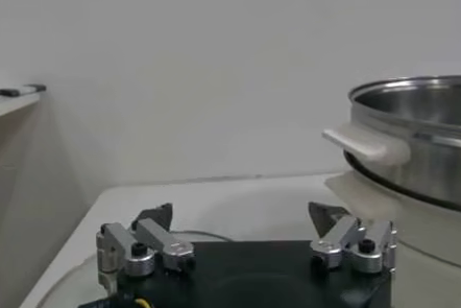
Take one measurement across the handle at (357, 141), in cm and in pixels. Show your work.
Real size ≈ 8.9 cm
Edge pixels: (324, 130), (409, 159)
Apparent size = √((409 − 324)² + (159 − 130)²) = 90 px
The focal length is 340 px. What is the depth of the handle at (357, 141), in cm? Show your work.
Distance = focal length × real size ÷ apparent size = 340 × 8.9 ÷ 90 = 33.6 cm
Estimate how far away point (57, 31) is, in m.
0.636
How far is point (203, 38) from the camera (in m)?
0.643
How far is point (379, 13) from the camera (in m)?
0.631
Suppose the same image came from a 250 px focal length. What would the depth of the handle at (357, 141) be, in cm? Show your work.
Distance = focal length × real size ÷ apparent size = 250 × 8.9 ÷ 90 = 24.7 cm
